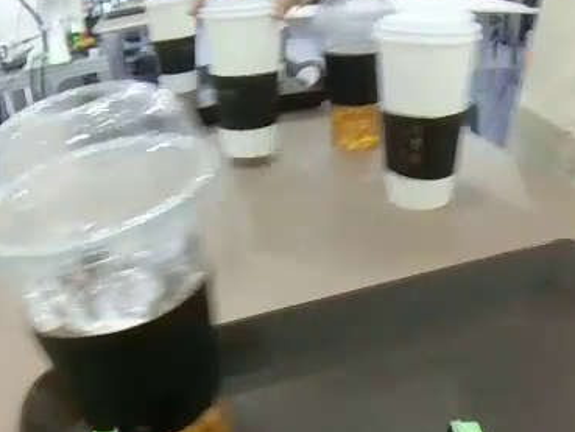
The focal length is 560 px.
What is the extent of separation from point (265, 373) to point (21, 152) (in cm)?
20.0

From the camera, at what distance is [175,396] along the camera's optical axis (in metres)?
0.202

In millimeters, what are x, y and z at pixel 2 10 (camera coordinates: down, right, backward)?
(-1035, -1428, -2436)

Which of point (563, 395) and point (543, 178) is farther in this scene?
point (543, 178)

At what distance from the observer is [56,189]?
17.2 cm

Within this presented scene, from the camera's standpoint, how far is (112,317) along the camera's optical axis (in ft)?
0.582

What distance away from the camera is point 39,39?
2413 millimetres

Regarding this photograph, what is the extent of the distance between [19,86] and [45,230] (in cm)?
250.1

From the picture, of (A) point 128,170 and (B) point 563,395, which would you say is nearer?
(A) point 128,170

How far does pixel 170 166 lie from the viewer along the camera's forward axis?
0.182m

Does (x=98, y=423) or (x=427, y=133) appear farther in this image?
(x=427, y=133)

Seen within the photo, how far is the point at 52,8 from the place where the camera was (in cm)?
228.1

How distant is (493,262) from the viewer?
0.355 metres

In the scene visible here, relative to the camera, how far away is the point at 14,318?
1.298ft

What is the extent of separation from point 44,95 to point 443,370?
2.476 m

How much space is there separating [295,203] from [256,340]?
0.222 meters

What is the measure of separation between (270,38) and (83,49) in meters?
2.243

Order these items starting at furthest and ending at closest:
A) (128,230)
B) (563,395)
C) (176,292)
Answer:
(563,395) → (176,292) → (128,230)

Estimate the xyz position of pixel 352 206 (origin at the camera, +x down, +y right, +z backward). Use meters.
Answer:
(-0.009, 0.059, -0.510)

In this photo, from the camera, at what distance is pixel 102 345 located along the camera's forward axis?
0.179 metres

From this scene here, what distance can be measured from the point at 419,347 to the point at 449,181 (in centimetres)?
20.8

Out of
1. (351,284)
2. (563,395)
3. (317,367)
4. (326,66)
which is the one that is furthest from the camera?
(326,66)

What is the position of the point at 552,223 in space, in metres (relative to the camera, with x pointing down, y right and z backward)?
(0.004, 0.229, -0.452)
